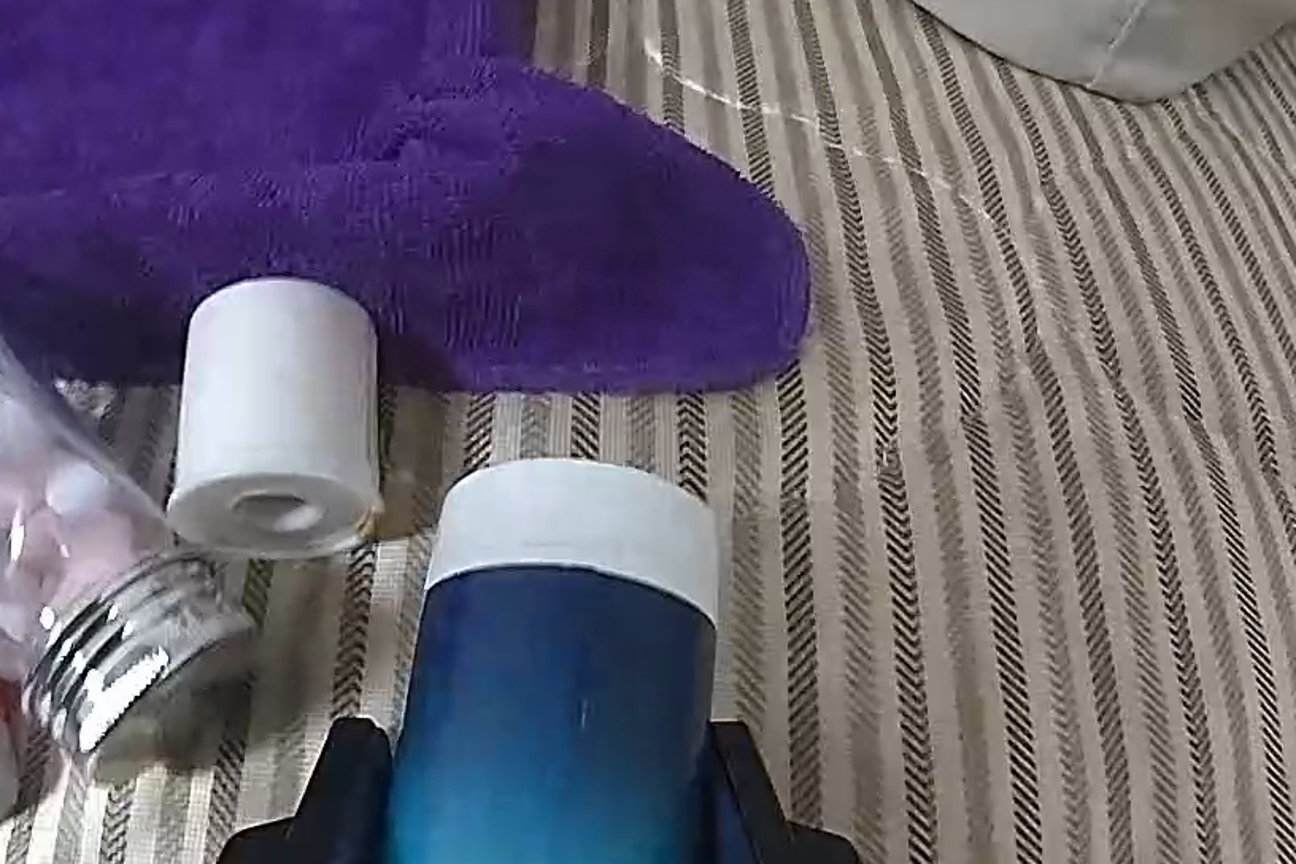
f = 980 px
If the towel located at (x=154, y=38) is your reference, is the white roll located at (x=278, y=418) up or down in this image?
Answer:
Down
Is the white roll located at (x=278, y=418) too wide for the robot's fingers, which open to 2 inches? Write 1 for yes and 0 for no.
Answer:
0
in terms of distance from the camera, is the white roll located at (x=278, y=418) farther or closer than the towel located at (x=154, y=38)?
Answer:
Closer
